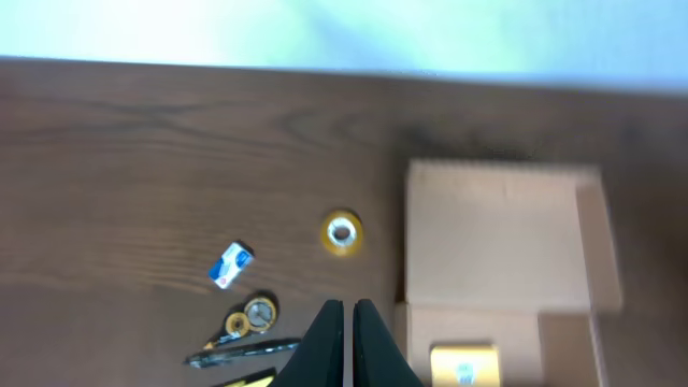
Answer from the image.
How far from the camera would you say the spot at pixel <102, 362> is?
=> 42.4 cm
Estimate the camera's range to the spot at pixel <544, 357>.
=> 42.9 cm
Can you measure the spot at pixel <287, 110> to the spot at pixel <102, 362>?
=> 41.3 cm
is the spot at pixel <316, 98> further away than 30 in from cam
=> no
